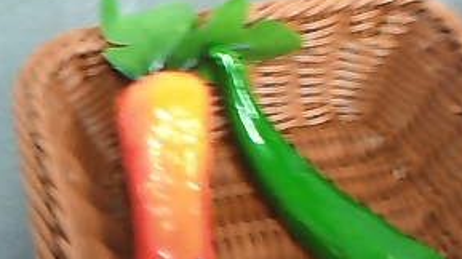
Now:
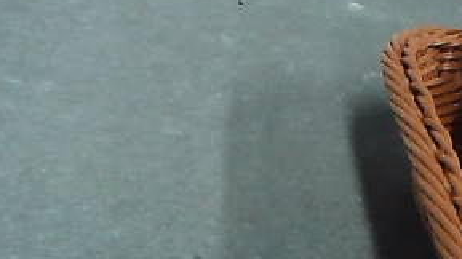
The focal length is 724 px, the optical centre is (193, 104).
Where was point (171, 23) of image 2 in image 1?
out of view
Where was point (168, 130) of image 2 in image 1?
out of view
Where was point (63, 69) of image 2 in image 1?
out of view
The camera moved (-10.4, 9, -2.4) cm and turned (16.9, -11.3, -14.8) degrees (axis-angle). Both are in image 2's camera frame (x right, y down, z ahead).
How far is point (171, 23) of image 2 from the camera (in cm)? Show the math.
In image 1: out of view, so can't triangulate
Estimated depth ≈ 44.7 cm
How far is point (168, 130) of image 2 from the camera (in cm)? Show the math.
In image 1: out of view, so can't triangulate
Estimated depth ≈ 35.7 cm
